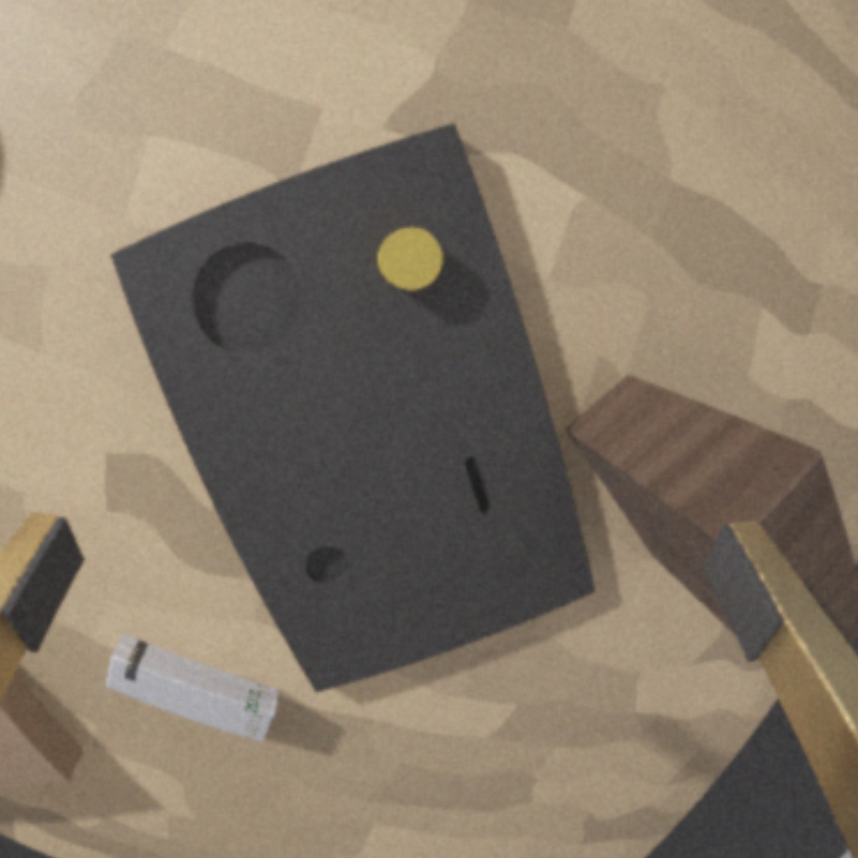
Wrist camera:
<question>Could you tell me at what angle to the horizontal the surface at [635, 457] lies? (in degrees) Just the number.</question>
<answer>90</answer>
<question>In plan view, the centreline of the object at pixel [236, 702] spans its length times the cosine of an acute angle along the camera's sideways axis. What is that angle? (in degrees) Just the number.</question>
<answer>24</answer>
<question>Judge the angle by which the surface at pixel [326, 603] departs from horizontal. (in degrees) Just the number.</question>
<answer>0</answer>
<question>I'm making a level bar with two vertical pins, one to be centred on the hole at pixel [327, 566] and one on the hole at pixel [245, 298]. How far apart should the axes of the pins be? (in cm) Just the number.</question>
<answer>9.0</answer>
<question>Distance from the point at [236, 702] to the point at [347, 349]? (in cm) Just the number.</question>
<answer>13.7</answer>
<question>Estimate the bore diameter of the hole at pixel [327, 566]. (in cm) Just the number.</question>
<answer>1.5</answer>
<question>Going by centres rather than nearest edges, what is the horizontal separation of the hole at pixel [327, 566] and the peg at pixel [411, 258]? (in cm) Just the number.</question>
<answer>10.2</answer>
